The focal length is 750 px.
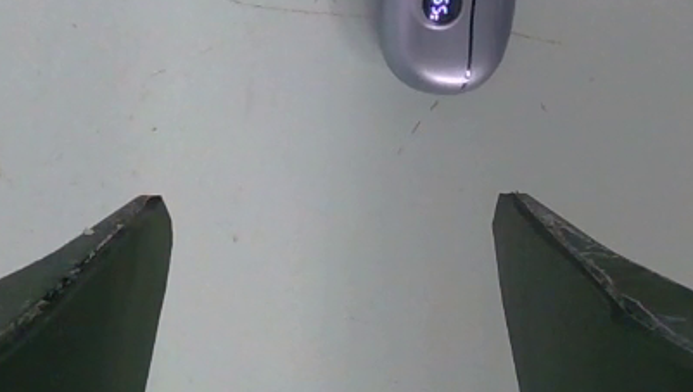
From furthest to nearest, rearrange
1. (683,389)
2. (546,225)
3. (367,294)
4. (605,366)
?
(367,294) > (546,225) > (605,366) > (683,389)

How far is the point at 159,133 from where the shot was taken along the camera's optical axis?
0.258 metres

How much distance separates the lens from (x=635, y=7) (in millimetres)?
296

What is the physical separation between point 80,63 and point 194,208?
6.4cm

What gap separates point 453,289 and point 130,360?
19.9cm

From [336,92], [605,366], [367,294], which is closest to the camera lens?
[605,366]

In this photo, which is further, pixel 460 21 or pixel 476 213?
pixel 476 213

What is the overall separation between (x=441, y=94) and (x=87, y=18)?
0.124 m

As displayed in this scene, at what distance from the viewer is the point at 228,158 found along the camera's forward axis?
26.7 centimetres

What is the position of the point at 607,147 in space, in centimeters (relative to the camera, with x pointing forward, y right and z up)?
(31.0, 10.9, 2.1)

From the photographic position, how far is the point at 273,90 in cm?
26.5

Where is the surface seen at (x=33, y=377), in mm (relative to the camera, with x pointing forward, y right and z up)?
(86, -36, -20)

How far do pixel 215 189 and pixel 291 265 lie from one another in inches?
1.66

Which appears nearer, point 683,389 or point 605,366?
point 683,389

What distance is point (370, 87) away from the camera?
0.900 feet

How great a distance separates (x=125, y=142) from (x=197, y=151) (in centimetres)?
2.5

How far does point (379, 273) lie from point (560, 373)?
0.189 meters

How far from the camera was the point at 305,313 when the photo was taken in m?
0.292

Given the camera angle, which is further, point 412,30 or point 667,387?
point 412,30

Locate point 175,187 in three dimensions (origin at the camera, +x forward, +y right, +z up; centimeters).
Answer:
(26.5, -6.1, 0.3)

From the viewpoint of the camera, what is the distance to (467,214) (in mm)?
300

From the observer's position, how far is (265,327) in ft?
0.950

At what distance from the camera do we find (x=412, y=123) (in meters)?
0.283
